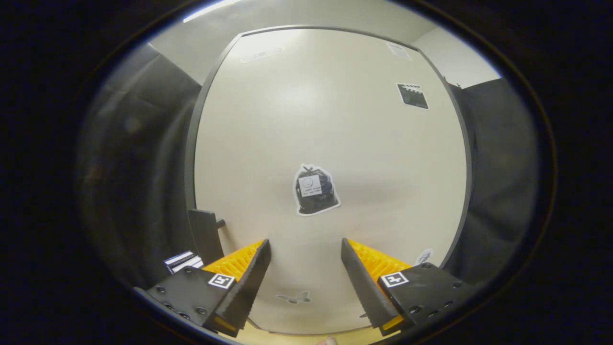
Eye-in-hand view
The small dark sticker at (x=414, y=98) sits 156 mm from the camera.
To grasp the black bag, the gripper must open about 37 mm.
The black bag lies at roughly 157 mm from the camera.
